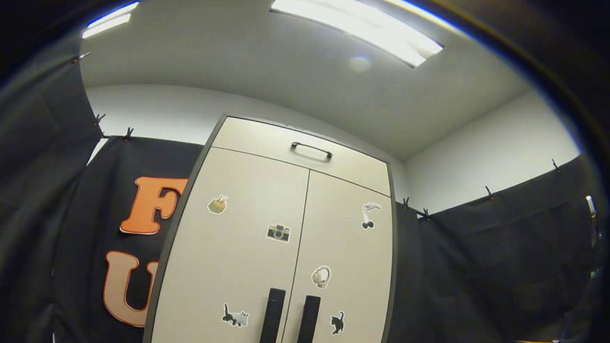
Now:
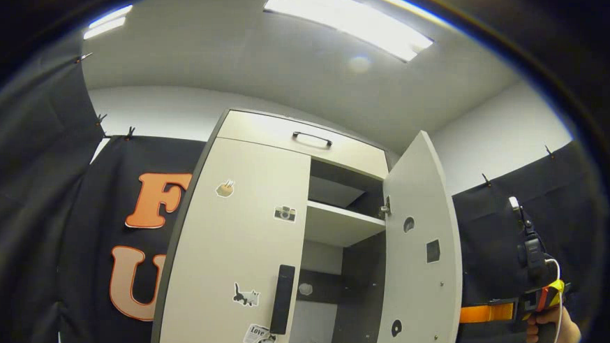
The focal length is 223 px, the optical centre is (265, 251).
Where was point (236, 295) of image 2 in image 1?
[225, 315]
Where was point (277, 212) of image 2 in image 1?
[270, 231]
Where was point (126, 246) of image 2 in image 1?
[120, 251]
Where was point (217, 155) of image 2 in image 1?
[211, 166]
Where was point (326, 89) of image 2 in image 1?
[330, 93]
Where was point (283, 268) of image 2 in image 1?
[273, 291]
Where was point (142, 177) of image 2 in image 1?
[138, 181]
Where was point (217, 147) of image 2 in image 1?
[212, 158]
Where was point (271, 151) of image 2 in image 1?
[268, 163]
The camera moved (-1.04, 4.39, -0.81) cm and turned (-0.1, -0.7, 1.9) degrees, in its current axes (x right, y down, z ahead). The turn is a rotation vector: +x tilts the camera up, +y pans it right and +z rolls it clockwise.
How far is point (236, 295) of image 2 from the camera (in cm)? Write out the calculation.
In image 1: (225, 315)
Lens distortion: too large to triangulate
Depth by eye ≈ 41.9 cm
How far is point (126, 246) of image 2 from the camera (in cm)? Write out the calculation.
In image 1: (120, 251)
Lens distortion: too large to triangulate
Depth by eye ≈ 80.1 cm
